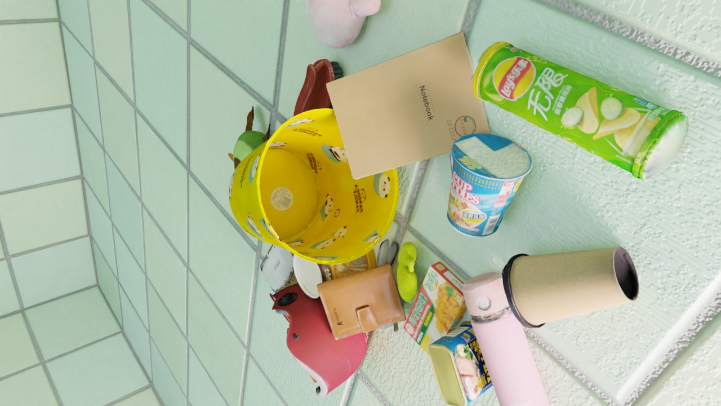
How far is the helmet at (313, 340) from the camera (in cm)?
101.1
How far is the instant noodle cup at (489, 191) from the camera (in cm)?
66.3
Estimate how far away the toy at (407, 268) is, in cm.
84.6
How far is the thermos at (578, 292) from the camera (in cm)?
60.9
